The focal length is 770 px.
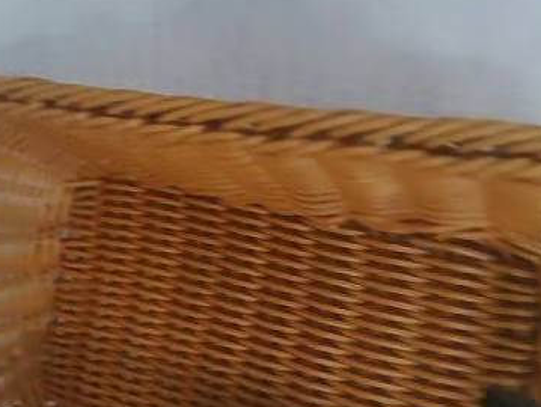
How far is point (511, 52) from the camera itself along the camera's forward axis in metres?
0.262

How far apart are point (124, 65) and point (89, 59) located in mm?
19

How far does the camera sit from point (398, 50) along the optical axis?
0.276 m

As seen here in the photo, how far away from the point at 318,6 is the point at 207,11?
1.83 inches

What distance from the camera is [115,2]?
327 millimetres

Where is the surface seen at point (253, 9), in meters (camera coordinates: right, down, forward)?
(-0.006, -0.074, 0.300)

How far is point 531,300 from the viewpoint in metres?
0.256

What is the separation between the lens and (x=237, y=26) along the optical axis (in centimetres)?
30.2

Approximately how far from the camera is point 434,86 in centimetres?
27.1

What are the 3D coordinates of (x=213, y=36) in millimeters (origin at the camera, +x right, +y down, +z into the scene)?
(-23, -65, 306)

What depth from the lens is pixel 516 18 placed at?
0.860ft

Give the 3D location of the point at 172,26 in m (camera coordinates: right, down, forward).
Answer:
(-0.040, -0.072, 0.314)

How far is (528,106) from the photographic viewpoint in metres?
0.259

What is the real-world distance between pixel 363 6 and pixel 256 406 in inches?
6.02

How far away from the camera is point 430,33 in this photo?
0.893 ft
